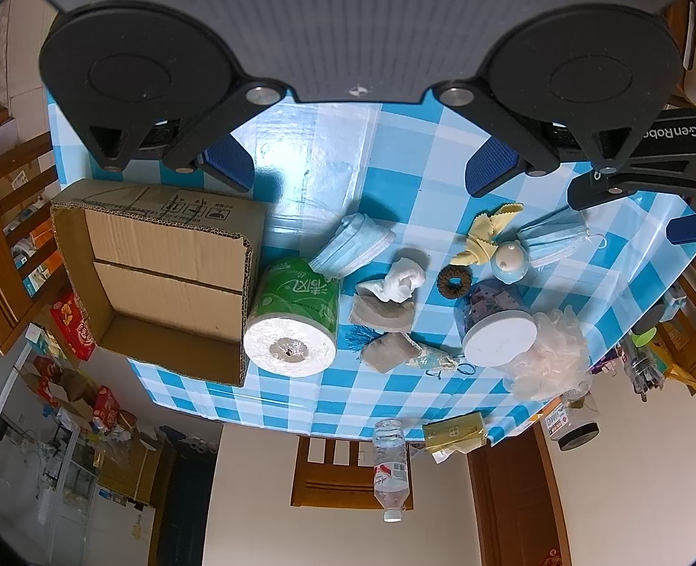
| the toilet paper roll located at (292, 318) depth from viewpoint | 302 mm |
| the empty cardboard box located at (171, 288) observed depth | 392 mm |
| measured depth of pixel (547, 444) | 1316 mm |
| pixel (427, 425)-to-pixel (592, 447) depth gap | 342 mm |
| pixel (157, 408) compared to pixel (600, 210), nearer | pixel (600, 210) |
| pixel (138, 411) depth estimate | 2637 mm |
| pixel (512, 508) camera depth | 1668 mm |
